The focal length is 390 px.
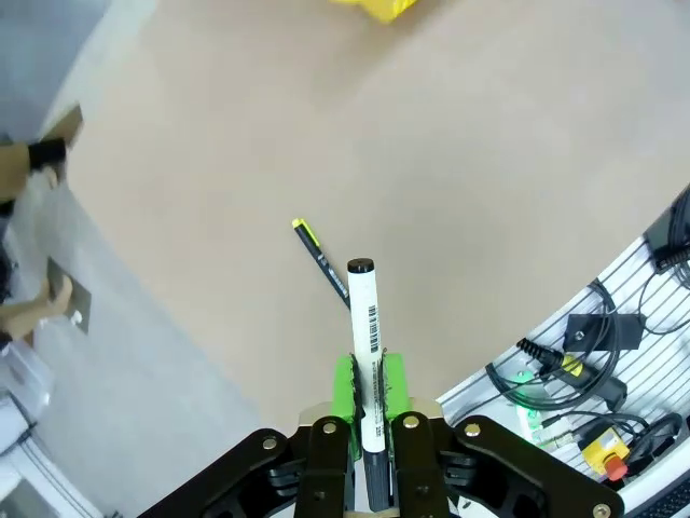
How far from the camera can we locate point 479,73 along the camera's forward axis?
34.2 centimetres

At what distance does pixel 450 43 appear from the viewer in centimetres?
33.8

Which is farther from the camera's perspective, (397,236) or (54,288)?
(54,288)

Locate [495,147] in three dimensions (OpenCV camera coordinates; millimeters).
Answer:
(153, -116, 361)

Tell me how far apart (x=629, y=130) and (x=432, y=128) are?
0.222 m

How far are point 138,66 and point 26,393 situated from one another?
2871 millimetres

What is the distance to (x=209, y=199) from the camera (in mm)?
440

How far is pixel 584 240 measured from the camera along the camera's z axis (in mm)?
369

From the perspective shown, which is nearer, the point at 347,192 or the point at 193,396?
the point at 347,192

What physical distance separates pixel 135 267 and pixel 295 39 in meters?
0.366

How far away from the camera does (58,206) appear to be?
158.8 cm

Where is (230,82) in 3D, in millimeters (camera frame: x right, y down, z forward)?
(-127, -201, 393)

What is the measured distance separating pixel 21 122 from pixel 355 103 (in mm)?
2286

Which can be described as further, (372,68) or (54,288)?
(54,288)

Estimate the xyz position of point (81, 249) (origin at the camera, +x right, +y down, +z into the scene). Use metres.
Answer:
(-1.288, -0.062, 1.620)

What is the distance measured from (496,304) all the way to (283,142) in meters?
0.293

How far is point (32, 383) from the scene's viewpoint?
6.442 ft

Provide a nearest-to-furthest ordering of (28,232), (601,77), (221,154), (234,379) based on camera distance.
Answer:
(601,77) < (221,154) < (234,379) < (28,232)

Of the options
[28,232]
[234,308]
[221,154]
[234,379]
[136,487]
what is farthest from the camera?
[136,487]

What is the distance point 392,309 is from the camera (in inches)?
17.11

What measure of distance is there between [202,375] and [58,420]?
162.4cm

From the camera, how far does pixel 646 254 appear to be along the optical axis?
0.479 meters

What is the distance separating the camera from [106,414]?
1950 mm
